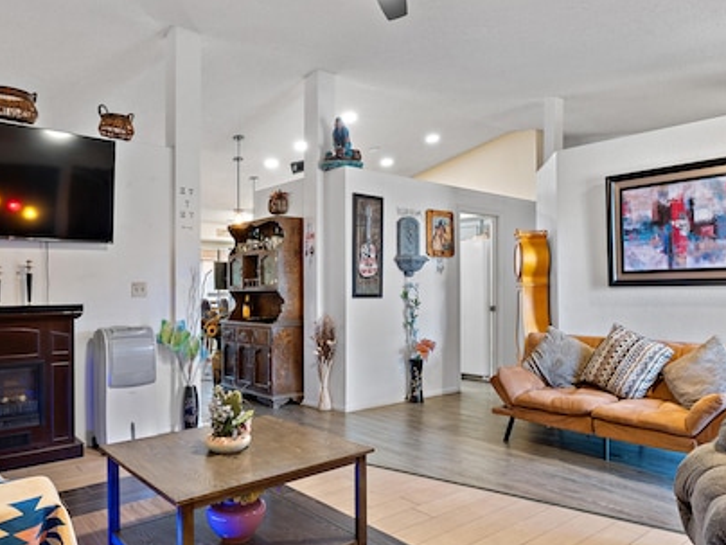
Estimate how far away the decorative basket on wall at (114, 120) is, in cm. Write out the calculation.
Opposite edges: (97, 126), (134, 126)
Actual span ≈ 29.4 cm
Apparent span = 134 - 97 = 37 px
Focal length ≈ 530 px
Depth = focal length * actual span / apparent span = 530 * 29.4 / 37 = 421.1 cm
